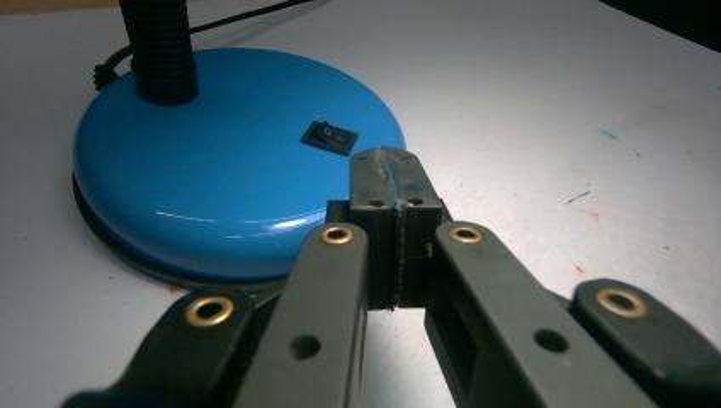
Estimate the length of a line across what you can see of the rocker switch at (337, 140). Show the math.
Actual size ≈ 2.2 cm
Endpoints: (306, 129), (354, 146)
Apparent size = sqrt((354 - 306)^2 + (146 - 129)^2) = 51 px
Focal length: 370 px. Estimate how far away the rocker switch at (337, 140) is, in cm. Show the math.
Distance = focal length * actual size / apparent size = 370 * 2.2 / 51 = 16.0 cm
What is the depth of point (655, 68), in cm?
36.0
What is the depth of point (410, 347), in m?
0.13
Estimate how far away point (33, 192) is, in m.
0.14
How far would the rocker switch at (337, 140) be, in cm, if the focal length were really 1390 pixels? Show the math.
Distance = focal length * actual size / apparent size = 1390 * 2.2 / 51 = 60.0 cm
